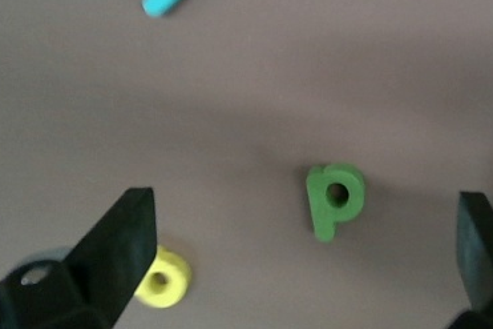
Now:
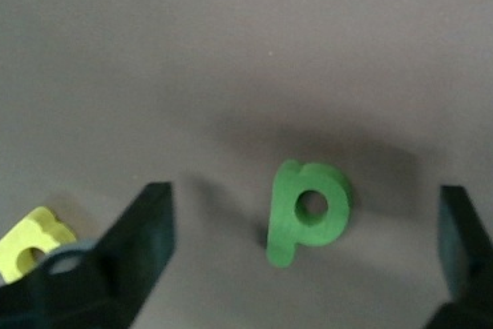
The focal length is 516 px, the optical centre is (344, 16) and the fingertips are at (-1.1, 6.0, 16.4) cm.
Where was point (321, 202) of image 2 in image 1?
[343, 189]
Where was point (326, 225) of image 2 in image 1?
[350, 205]
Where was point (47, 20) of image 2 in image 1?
[122, 114]
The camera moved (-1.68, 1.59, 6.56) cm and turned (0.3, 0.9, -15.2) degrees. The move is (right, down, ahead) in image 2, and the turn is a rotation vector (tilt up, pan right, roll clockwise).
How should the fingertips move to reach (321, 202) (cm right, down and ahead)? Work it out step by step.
In image 1: (343, 189)
Lens distortion: small
With the camera's turn undone = (343, 189) rotated by (-0.3, -0.9, 15.2) degrees = (289, 185)
Disparity in x = 289 - 321 = -32 px
Pixels from centre = 289 - 344 = -55 px
Depth = (focal length * move right - pixels from centre * move ahead) / disparity = (516 * (-1.68) - (-55) * 6.56) / (-32) = (-866.88 - (-360.8)) / (-32) = -506.08 / (-32) = 15.8 cm
Right of the camera = (x - centre x) * depth / focal length = (321 - 344) * 15.8 / 516 = -0.7 cm
Down from the camera = (y - centre y) * depth / focal length = (202 - 16) * 15.8 / 516 = 5.7 cm
From the fingertips = (right, down, depth) - fingertips = (-0.7, 5.7, 15.8) - (-1.1, 6.0, 16.4) = (0.4, -0.3, -0.6) cm
Between the fingers? yes
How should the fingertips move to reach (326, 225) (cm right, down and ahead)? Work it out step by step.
In image 1: (350, 205)
Lens distortion: small
With the camera's turn undone = (350, 205) rotated by (-0.3, -0.9, 15.2) degrees = (292, 202)
Disparity in x = 292 - 326 = -34 px
Pixels from centre = 292 - 344 = -52 px
Depth = (focal length * move right - pixels from centre * move ahead) / disparity = (516 * (-1.68) - (-52) * 6.56) / (-34) = (-866.88 - (-341.12)) / (-34) = -525.76 / (-34) = 15.5 cm
Right of the camera = (x - centre x) * depth / focal length = (326 - 344) * 15.5 / 516 = -0.5 cm
Down from the camera = (y - centre y) * depth / focal length = (225 - 16) * 15.5 / 516 = 6.3 cm
From the fingertips = (right, down, depth) - fingertips = (-0.5, 6.3, 15.5) - (-1.1, 6.0, 16.4) = (0.6, 0.3, -0.9) cm
Between the fingers? yes
